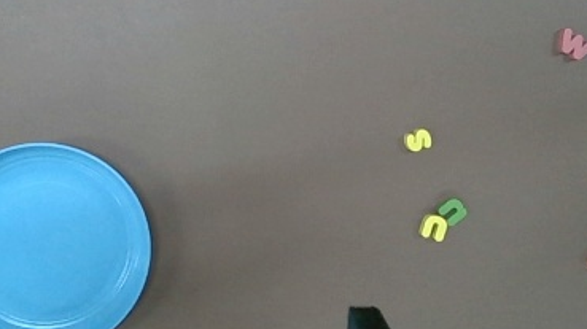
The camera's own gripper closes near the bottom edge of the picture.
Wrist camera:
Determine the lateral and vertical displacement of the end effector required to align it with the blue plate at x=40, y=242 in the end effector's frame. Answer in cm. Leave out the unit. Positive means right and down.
[-14.7, 12.0]

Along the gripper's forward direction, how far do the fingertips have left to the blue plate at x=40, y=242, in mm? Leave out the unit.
405

